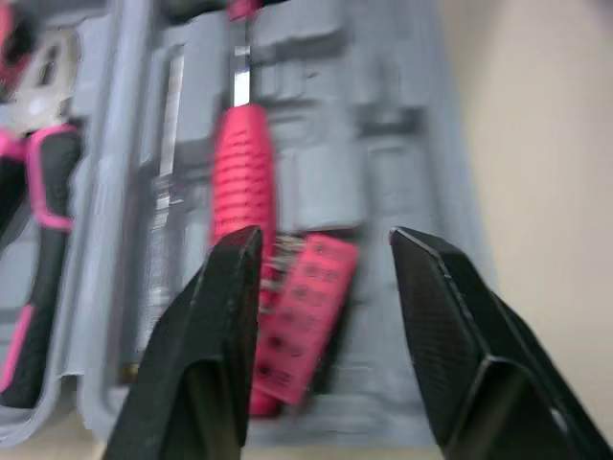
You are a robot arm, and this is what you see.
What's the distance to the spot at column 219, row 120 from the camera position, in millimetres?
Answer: approximately 139 mm
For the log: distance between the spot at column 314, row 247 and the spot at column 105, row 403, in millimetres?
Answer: approximately 80 mm
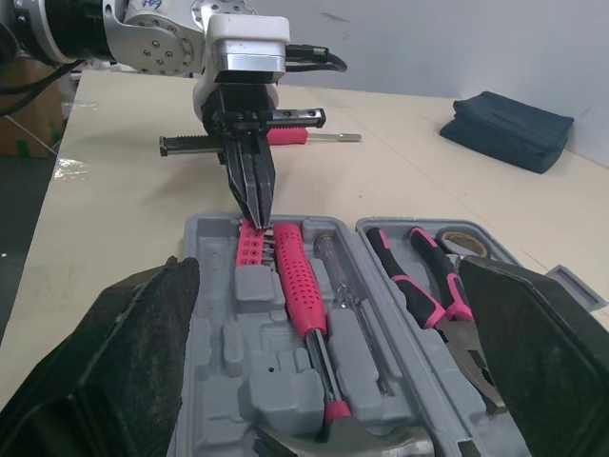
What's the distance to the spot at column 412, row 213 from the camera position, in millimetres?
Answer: approximately 374 mm
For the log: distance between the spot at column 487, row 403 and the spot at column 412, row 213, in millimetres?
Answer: approximately 215 mm
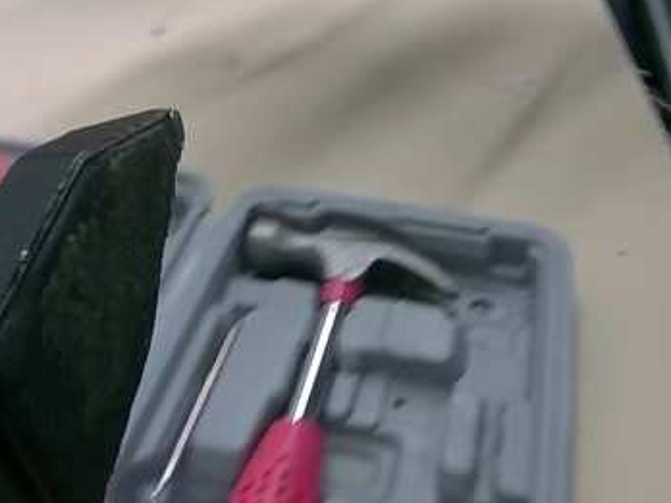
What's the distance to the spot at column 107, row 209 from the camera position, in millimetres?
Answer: approximately 76 mm
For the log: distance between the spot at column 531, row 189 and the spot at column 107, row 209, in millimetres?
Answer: approximately 261 mm
